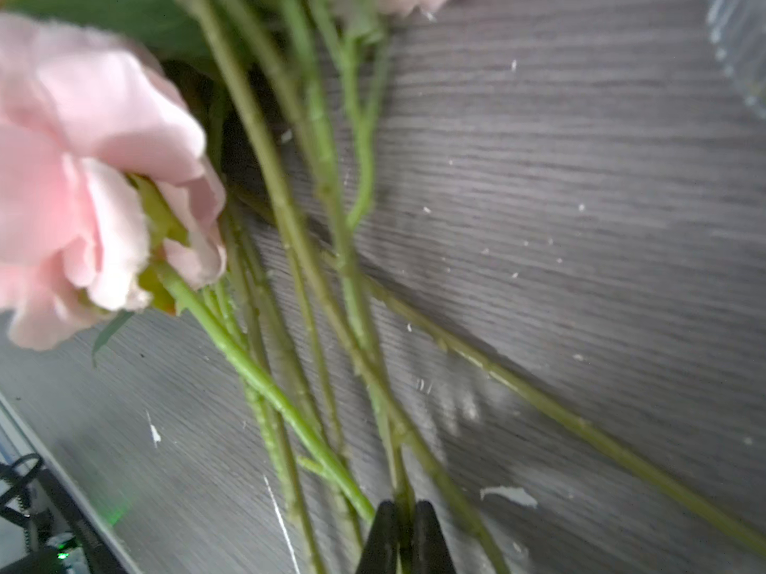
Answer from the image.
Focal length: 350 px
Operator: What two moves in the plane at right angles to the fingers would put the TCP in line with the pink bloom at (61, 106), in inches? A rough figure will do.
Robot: 3 in to the left; 4 in up
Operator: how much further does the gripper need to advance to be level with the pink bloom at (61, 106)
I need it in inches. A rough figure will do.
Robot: 1 in
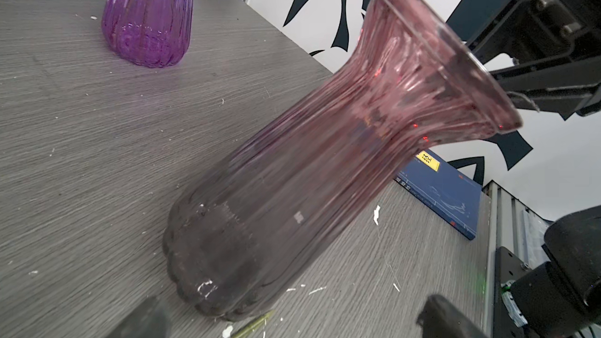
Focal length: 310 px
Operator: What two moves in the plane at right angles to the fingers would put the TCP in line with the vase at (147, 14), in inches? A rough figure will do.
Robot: 7 in to the left; 2 in up
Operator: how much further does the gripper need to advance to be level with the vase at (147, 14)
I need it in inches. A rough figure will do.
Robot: 13 in
